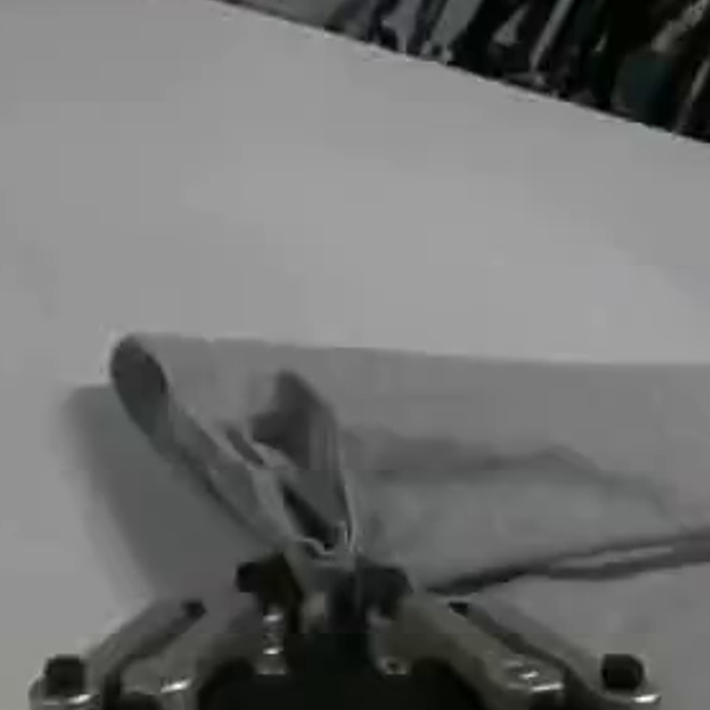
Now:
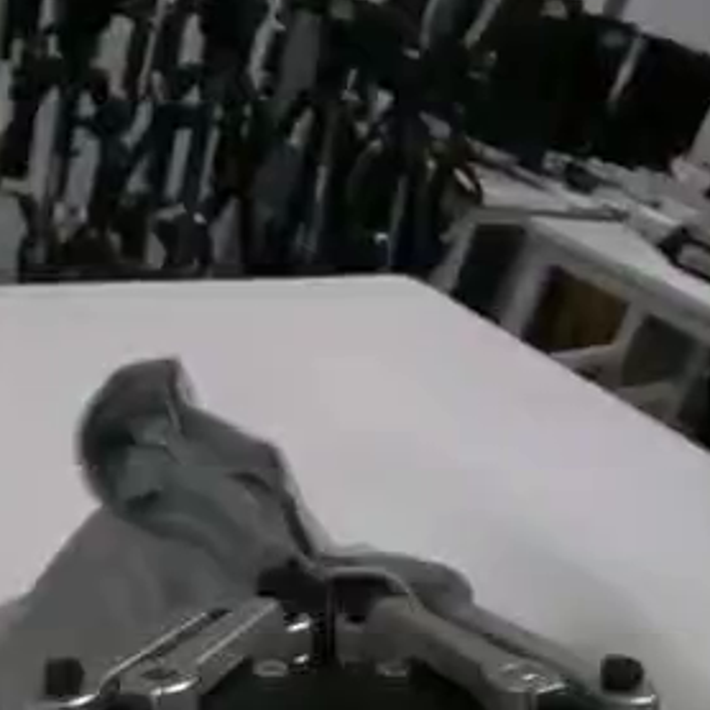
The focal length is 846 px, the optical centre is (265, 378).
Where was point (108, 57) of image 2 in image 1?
out of view
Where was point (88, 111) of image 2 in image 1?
out of view
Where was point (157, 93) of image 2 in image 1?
out of view
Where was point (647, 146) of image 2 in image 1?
out of view
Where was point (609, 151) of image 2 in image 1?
out of view
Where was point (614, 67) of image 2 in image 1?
out of view
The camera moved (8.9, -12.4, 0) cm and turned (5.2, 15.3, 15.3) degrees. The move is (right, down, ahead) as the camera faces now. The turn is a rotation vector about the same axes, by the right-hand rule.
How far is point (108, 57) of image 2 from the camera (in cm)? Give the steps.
Same point in image 1: out of view, so can't triangulate
Estimated depth ≈ 122.0 cm
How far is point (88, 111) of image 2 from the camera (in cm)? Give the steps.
Same point in image 1: out of view, so can't triangulate
Estimated depth ≈ 124.1 cm
